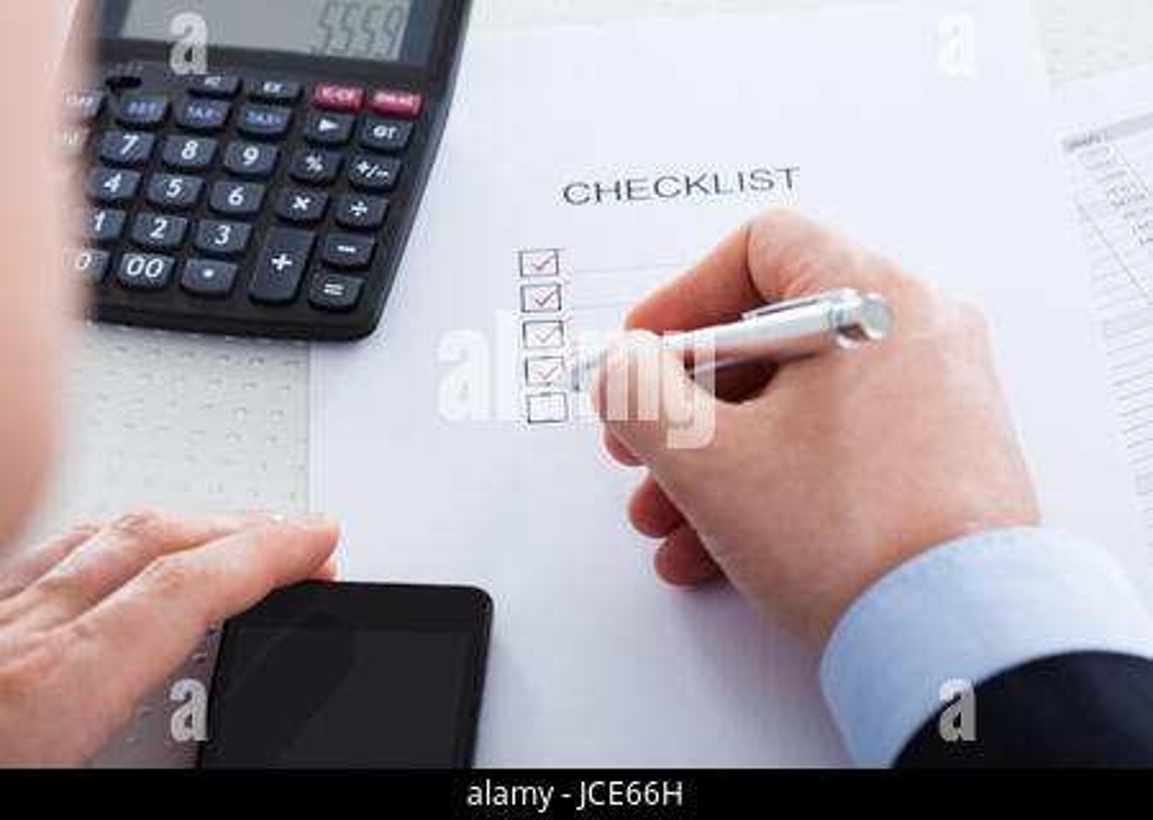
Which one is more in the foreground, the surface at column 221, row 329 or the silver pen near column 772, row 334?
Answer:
silver pen near column 772, row 334
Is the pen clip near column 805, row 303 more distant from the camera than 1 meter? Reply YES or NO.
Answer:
NO
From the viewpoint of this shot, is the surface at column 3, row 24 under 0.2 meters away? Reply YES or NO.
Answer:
NO
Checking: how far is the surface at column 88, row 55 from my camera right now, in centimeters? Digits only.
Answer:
82.5
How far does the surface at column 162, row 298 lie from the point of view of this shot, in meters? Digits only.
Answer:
0.760
